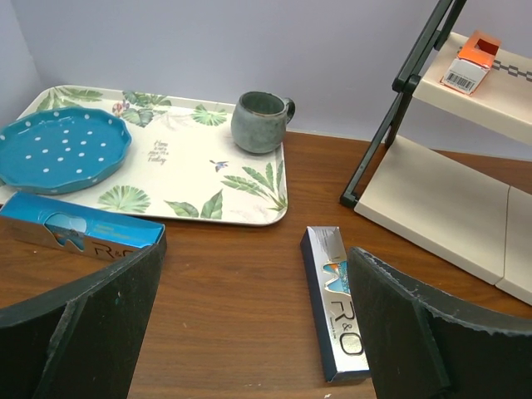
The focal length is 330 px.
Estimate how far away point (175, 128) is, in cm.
59.9
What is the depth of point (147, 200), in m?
0.47
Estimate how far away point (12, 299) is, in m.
0.36
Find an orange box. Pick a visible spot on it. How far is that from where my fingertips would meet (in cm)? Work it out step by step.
Where the fingertips would meet: at (253, 255), depth ≈ 14.8 cm
Orange box: at (471, 64), depth ≈ 33.8 cm
Forward = object depth - fingertip depth = 33.8 - 14.8 = 19.0 cm
Right of the fingertips ≈ 21.9 cm
Down from the fingertips ≈ -16.9 cm
Distance = √(forward² + right² + down²) = √(19.0² + 21.9² + (-16.9)²) = 33.6 cm
